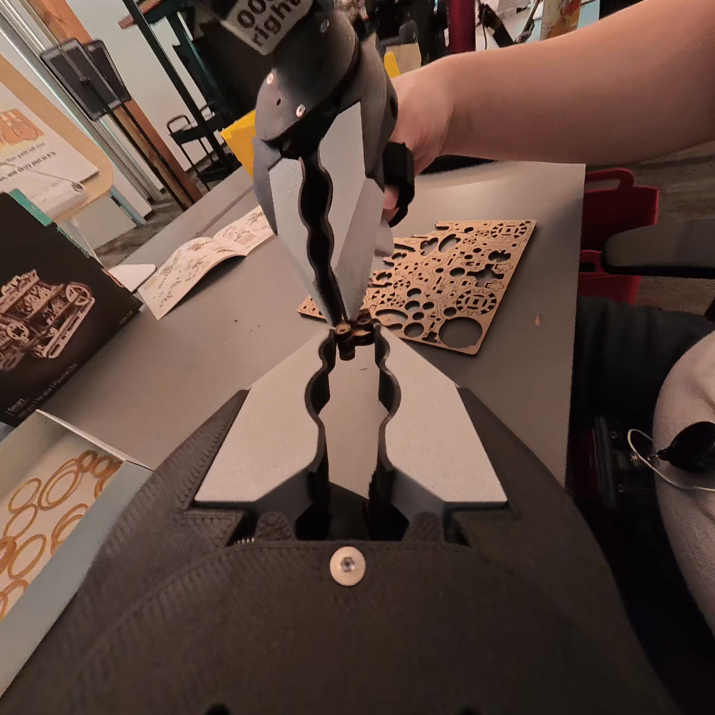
> How far does pixel (423, 337) lie from the point of view of this shot? Answer in a sentence.
Pixel (423, 337) has a depth from the camera of 236 mm.
> Depth estimate for pixel (14, 379), please. Answer in a sentence.
In this image, the depth of pixel (14, 379) is roughly 333 mm.
> Looking at this photo, is pixel (37, 43) or pixel (9, 270) farther from where the picture was taken? Answer in a sentence.
Of pixel (37, 43) and pixel (9, 270), the one sitting further away is pixel (37, 43).
> Checking: how far is pixel (555, 406) from my camera right now? Answer in a sentence.
The camera sees pixel (555, 406) at a depth of 176 mm.
> Is pixel (207, 160) farther from the camera than pixel (423, 129), or is it the other way around? Answer in a sentence.
Seen from the camera, of pixel (207, 160) and pixel (423, 129) the further one is pixel (207, 160).
> What is the Euclidean distance between pixel (14, 379) and pixel (423, 337)? Answer in a sentence.
distance from pixel (14, 379) to pixel (423, 337) is roughly 444 mm
